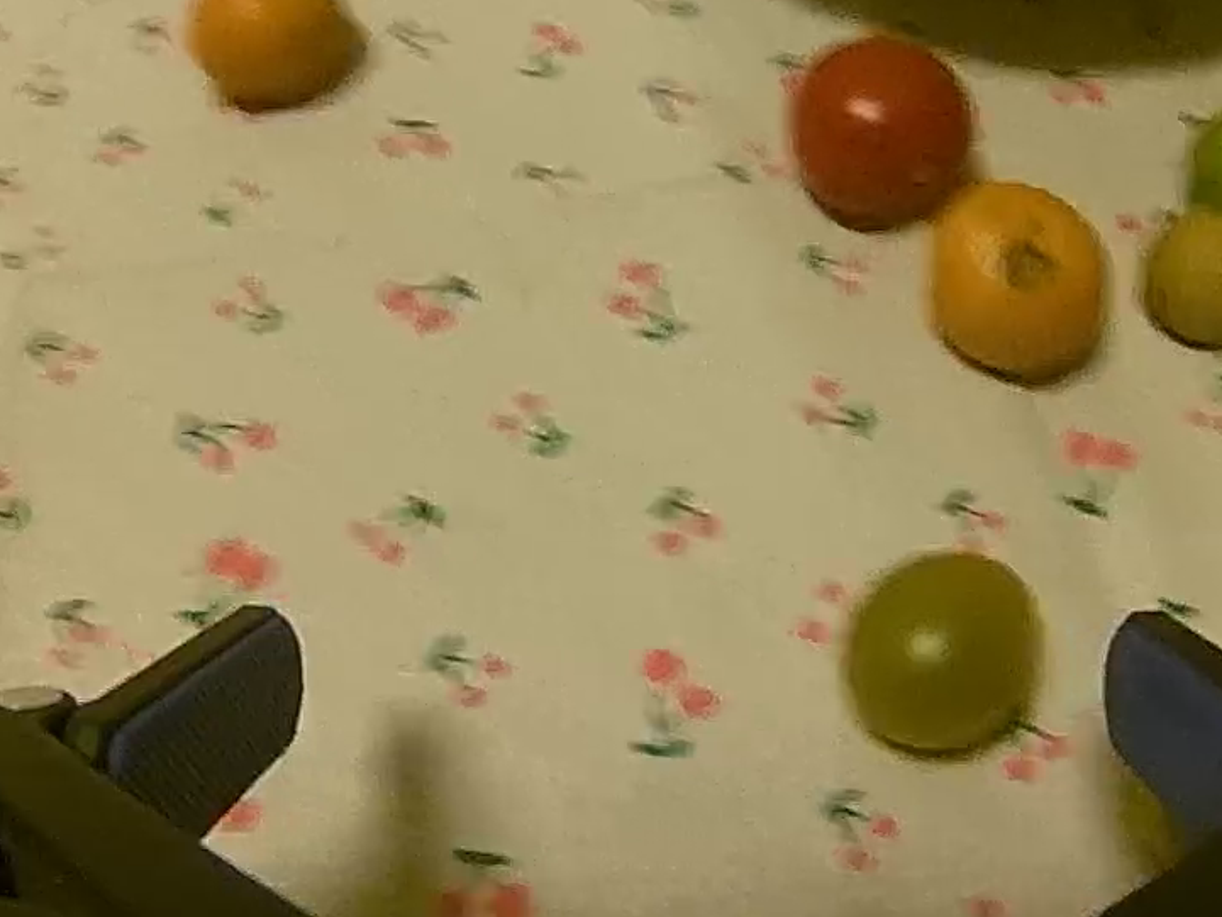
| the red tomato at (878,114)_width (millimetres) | 35 |
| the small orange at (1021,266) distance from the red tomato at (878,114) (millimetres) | 42 |
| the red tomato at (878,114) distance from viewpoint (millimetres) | 235 |
